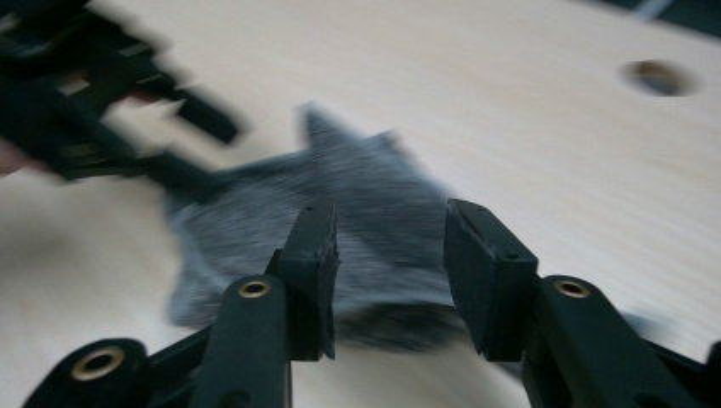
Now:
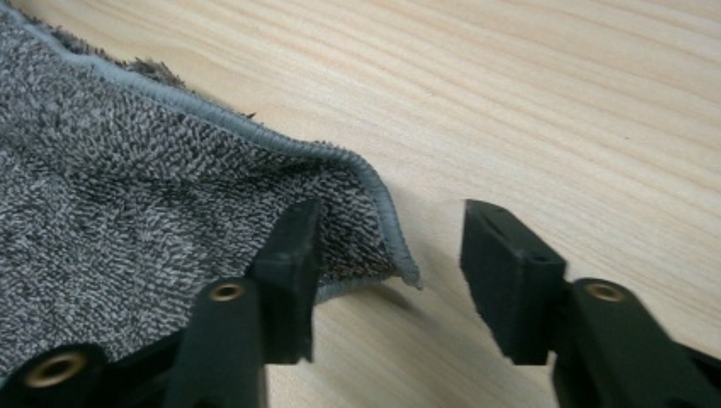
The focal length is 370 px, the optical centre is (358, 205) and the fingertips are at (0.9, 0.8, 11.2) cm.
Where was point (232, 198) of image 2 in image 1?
[460, 317]
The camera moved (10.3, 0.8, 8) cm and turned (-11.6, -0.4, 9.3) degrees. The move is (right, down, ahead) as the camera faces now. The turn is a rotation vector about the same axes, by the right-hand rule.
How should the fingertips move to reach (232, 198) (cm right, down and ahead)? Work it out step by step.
Same point in image 1: (460, 317)
Lens distortion: small
Without the rotation = (460, 317) rotated by (11.6, 0.4, -9.3) degrees = (469, 222)
Shift in x = 469 − 232 = 237 px
Pixels from centre = 469 − 358 = 111 px
Depth = (focal length × move right − pixels from centre × move ahead) / shift = (370 × 10.3 − 111 × 8) / 237 = (3811 − 888) / 237 = 2923 / 237 = 12.3 cm
Right of the camera = (x − centre x) × depth / focal length = (232 − 358) × 12.3 / 370 = -4.2 cm
Down from the camera = (y − centre y) × depth / focal length = (198 − 205) × 12.3 / 370 = -0.2 cm
Offset = (right, down, depth) − fingertips = (-4.2, -0.2, 12.3) − (0.9, 0.8, 11.2) = (-5.1, -1.0, 1.1) cm
Would closing now pinch that exact spot? no
